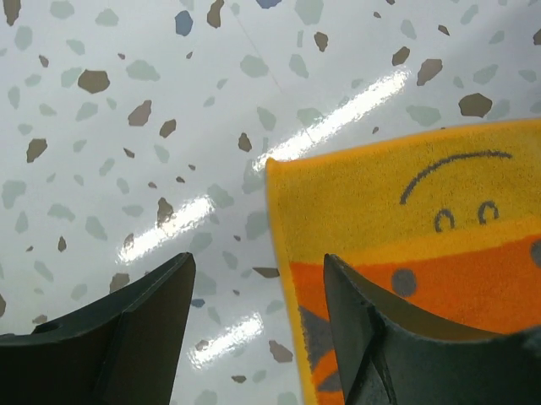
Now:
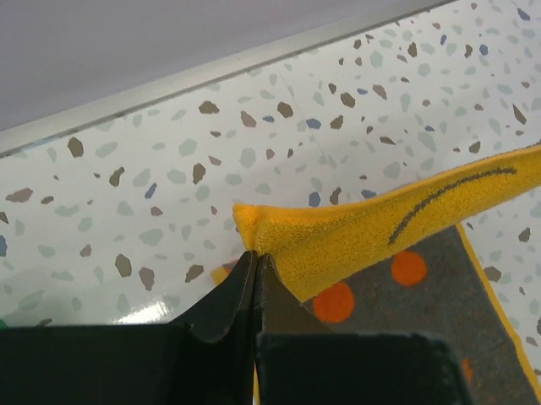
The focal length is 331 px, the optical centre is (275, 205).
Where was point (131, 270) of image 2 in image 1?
out of view
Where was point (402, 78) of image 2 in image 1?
out of view
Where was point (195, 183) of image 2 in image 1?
[10, 24]
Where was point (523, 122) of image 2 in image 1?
out of view
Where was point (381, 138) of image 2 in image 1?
out of view
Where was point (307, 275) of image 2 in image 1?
moved
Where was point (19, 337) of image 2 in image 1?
on the gripper
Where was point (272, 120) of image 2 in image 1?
out of view
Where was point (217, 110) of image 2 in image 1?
out of view
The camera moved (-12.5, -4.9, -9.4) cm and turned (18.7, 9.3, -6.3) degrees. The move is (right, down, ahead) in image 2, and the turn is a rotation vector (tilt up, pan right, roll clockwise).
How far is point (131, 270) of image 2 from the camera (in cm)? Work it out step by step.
Same point in image 1: out of view, so can't triangulate
Depth by eye ≈ 28.5 cm
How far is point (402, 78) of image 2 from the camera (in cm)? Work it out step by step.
Same point in image 1: out of view, so can't triangulate
Depth by eye ≈ 37.2 cm
